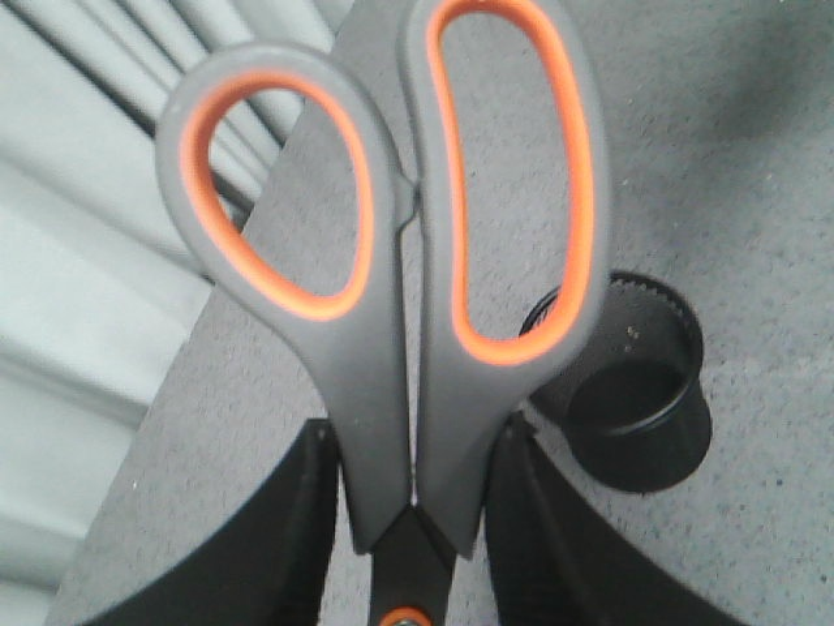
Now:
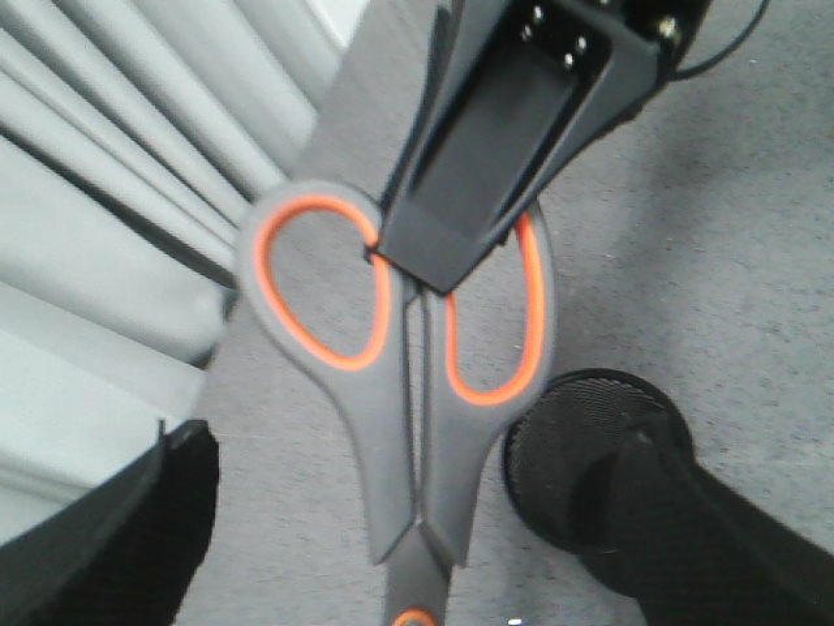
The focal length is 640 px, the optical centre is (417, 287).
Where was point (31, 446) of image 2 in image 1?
[44, 339]
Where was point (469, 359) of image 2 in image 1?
[481, 278]
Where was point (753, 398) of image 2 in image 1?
[760, 318]
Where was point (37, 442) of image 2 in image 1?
[49, 336]
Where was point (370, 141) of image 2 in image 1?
[385, 66]
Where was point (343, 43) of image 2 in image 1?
out of view
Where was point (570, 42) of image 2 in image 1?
moved
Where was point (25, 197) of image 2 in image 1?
[40, 91]
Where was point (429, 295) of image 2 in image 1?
moved
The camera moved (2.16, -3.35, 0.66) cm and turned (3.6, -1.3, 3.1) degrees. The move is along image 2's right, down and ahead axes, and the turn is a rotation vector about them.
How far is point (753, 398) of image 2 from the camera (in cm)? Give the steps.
Same point in image 1: (760, 318)
Lens distortion: small
Corrected for the turn = (760, 318) rotated by (-3.6, 1.3, -3.1) degrees = (783, 340)
Disparity in y = 340 - 398 = -58 px
Pixels from centre = 340 - 287 = 53 px
Depth = (focal length * move down - pixels from centre * move ahead) / disparity = (640 * (-3.35) - 53 * 0.66) / (-58) = (-2144 - 34.98) / (-58) = -2178.98 / (-58) = 37.6 cm
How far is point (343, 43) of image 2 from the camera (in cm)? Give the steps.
Same point in image 1: out of view, so can't triangulate
Depth ≈ 88.9 cm
